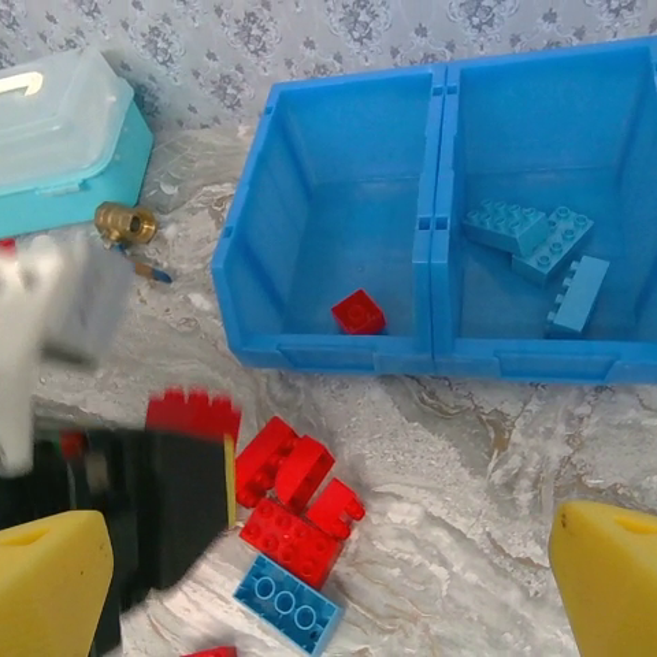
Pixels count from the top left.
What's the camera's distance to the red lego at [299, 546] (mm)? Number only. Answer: 352
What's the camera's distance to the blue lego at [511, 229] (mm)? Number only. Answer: 407
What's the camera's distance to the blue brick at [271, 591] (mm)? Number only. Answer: 337
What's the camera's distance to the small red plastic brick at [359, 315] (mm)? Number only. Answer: 429
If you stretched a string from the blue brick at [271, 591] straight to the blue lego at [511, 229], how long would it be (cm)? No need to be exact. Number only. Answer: 31
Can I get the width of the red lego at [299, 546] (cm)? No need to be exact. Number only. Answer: 3
